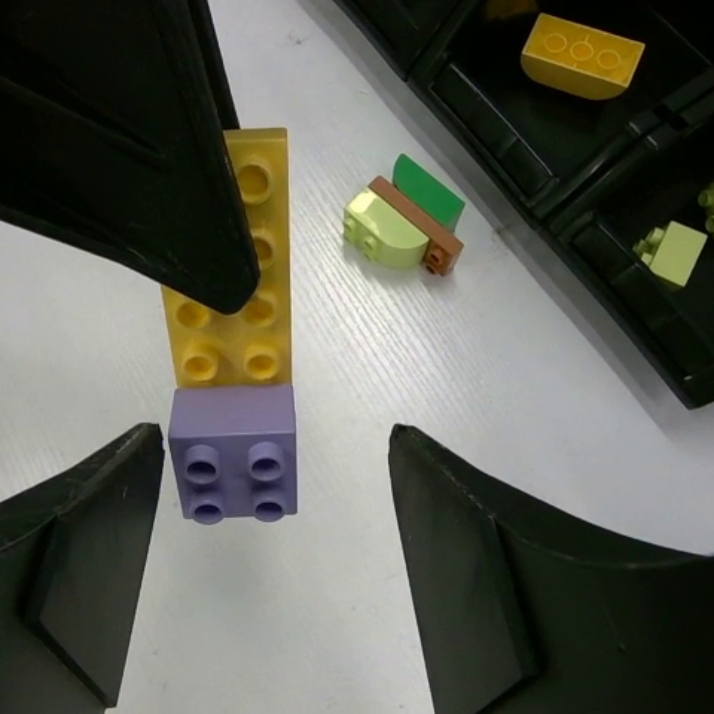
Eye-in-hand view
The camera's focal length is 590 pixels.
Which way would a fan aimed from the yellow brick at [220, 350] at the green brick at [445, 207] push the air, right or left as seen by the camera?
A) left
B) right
B
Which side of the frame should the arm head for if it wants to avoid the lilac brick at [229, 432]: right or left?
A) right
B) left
A
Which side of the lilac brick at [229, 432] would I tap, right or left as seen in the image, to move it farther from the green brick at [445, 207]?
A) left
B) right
B
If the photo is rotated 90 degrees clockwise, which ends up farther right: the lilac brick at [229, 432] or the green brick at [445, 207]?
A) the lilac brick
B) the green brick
B
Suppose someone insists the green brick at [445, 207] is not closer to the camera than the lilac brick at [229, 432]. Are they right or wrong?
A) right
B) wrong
A
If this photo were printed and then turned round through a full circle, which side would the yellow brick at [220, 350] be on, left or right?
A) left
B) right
A
